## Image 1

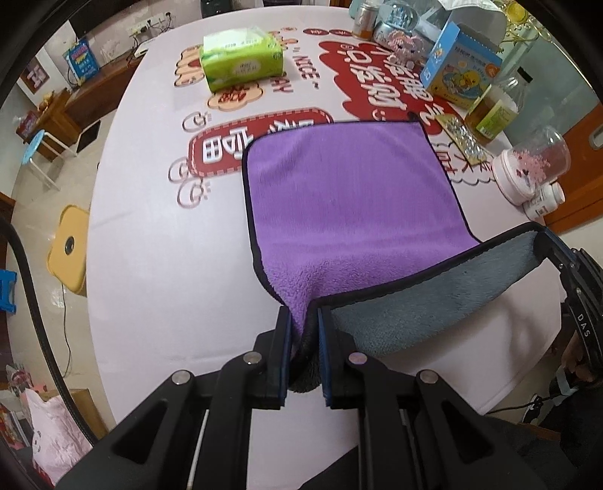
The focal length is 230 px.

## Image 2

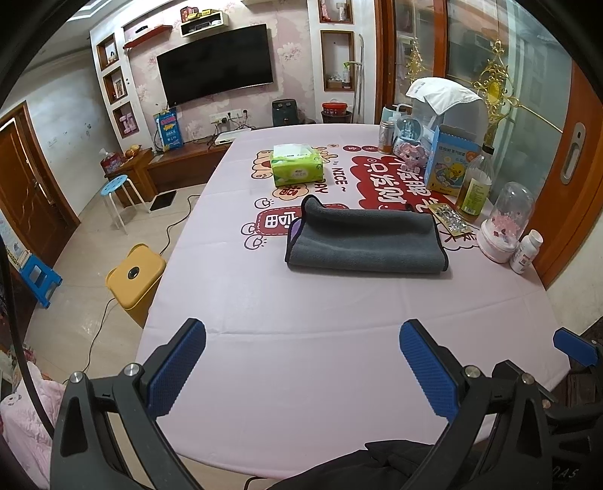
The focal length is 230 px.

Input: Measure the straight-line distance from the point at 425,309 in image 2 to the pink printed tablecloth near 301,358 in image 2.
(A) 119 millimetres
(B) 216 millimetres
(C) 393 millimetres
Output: (B) 216 millimetres
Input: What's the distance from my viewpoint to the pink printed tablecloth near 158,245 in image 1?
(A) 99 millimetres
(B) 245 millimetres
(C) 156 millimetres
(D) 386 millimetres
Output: (B) 245 millimetres
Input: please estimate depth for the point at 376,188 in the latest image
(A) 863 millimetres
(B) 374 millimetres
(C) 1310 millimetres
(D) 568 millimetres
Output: (D) 568 millimetres
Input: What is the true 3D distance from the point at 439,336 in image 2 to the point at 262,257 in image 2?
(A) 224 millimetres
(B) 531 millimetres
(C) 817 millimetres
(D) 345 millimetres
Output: (D) 345 millimetres
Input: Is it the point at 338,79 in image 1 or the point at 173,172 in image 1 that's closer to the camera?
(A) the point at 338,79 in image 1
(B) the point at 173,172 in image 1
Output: (B) the point at 173,172 in image 1
